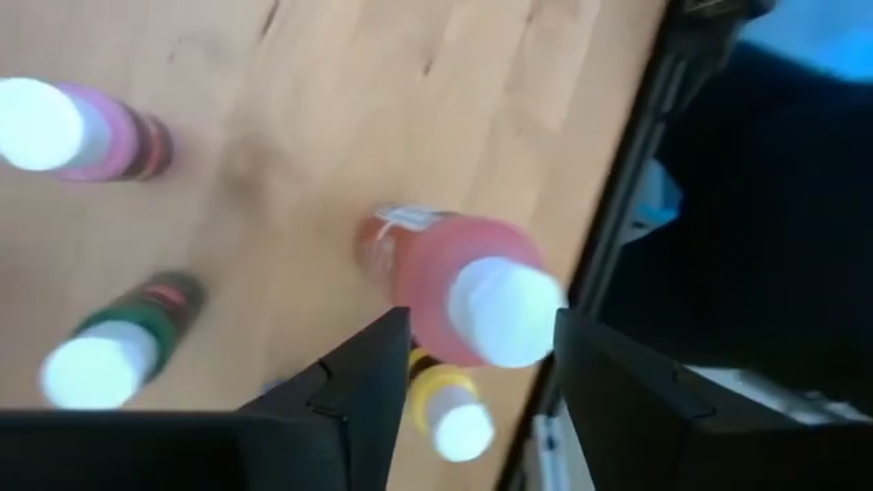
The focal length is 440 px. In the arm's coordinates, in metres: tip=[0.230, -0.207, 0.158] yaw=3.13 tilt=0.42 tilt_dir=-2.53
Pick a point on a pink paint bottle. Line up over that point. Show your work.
Pink paint bottle: pixel (453, 261)
Spot straight below the gripper: (474, 322)
Error right in the picture ≈ 0.004 m
Error up in the picture ≈ 0.013 m
Picture right, in the arm's axes = (cos(yaw), sin(yaw)) = (cos(3.13), sin(3.13)) = (-1.000, 0.012)
Picture up, in the arm's axes = (-sin(yaw), cos(yaw)) = (-0.012, -1.000)
Move = error right · picture right + error up · picture up = 0.004 · (-1.000, 0.012) + 0.013 · (-0.012, -1.000) = (-0.004, -0.013) m
New position = tip + move = (0.230, -0.207) + (-0.004, -0.013) = (0.226, -0.220) m
Distance to move = √((-0.004)² + (-0.013)²) = 0.014 m
Lined up already (within 0.02 m)? 0.014 < 0.02, so yes
